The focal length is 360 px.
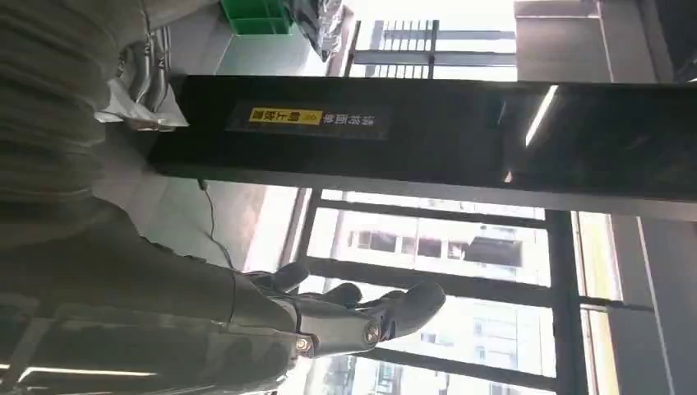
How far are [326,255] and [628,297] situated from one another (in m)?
2.10

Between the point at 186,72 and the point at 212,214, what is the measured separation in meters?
0.24

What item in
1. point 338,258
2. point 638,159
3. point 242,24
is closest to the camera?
point 638,159

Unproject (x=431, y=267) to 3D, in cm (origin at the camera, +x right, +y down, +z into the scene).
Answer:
(66.0, 54.4, 285.9)

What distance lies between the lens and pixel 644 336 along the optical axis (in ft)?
6.58

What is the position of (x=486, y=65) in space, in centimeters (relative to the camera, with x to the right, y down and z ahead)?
(121.1, -118.8, 312.2)

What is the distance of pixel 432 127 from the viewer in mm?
394

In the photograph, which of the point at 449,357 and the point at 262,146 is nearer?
the point at 262,146

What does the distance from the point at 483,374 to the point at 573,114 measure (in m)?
2.48

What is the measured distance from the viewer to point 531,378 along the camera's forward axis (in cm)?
232.3

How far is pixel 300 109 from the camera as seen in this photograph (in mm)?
433

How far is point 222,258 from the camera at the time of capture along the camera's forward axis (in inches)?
26.67

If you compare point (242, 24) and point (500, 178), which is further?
point (242, 24)

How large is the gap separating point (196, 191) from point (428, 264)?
100.12 inches

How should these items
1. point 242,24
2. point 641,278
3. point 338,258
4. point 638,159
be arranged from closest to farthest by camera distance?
point 638,159 → point 242,24 → point 641,278 → point 338,258

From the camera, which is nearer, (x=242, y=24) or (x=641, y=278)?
(x=242, y=24)

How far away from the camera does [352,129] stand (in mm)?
408

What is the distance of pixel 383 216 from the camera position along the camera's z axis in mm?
3207

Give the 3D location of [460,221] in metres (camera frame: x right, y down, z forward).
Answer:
(0.949, 0.184, 3.018)

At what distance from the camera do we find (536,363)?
2360 mm

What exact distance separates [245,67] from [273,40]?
154mm

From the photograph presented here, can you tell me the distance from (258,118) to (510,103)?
0.29m

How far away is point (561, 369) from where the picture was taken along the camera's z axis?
220.0cm
